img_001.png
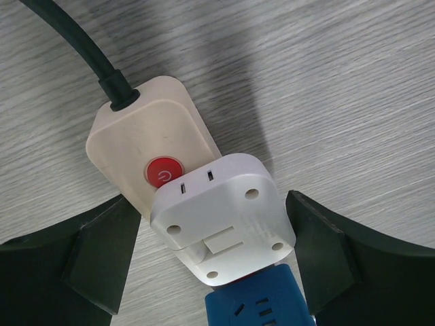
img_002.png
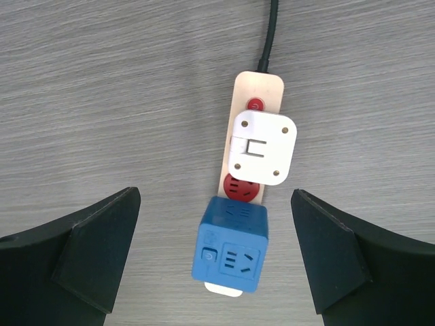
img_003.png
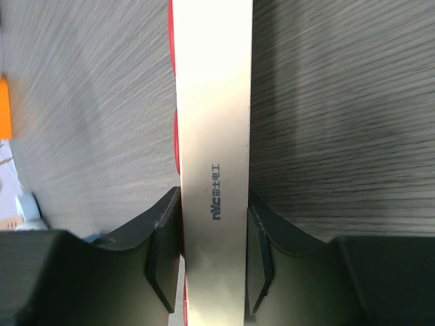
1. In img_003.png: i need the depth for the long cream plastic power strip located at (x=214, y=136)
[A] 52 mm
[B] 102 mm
[B] 102 mm
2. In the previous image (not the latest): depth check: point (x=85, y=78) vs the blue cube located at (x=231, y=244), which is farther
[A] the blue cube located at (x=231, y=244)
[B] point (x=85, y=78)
[B] point (x=85, y=78)
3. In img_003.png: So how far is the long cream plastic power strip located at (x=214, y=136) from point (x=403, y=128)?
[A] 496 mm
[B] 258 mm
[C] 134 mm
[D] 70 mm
[D] 70 mm
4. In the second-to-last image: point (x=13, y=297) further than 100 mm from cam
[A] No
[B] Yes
[A] No
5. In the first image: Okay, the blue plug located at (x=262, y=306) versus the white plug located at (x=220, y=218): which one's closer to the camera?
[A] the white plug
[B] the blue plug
[A] the white plug
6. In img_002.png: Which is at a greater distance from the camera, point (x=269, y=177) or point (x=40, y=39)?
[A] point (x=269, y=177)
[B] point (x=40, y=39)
[B] point (x=40, y=39)
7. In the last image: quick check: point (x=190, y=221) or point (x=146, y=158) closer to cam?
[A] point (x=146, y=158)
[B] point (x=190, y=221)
[B] point (x=190, y=221)
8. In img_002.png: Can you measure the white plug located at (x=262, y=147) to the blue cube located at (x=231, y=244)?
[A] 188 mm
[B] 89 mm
[B] 89 mm
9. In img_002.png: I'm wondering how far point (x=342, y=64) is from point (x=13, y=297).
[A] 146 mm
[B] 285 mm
[B] 285 mm
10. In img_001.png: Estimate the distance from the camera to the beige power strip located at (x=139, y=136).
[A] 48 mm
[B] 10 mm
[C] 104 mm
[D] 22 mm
[C] 104 mm
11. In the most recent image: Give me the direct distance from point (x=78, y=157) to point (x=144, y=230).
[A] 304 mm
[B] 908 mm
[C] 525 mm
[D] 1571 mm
[A] 304 mm
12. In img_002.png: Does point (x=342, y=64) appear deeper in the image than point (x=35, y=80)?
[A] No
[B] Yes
[A] No
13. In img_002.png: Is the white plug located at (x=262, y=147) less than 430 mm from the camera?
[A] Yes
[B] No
[A] Yes
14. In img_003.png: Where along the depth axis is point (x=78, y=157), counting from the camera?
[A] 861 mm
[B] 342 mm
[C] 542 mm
[B] 342 mm
